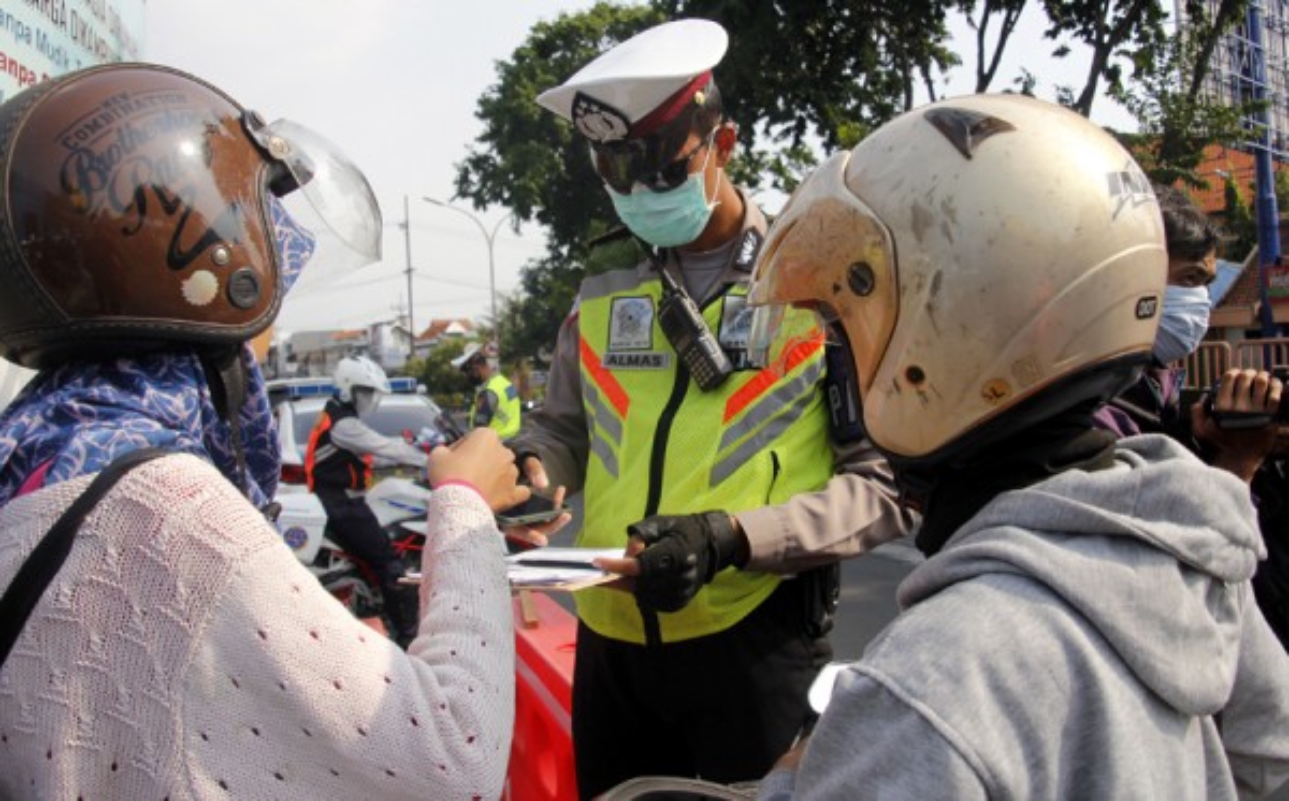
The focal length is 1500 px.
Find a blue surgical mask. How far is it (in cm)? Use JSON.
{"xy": [667, 211], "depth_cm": 206.8}
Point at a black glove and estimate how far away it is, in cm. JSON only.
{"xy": [682, 557], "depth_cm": 178.4}
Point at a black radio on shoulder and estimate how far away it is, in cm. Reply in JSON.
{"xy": [692, 336], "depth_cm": 199.2}
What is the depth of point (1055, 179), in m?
1.356
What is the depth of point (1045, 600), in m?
1.266
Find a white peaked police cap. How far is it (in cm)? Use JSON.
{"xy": [641, 80], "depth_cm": 197.2}
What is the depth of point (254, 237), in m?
1.530
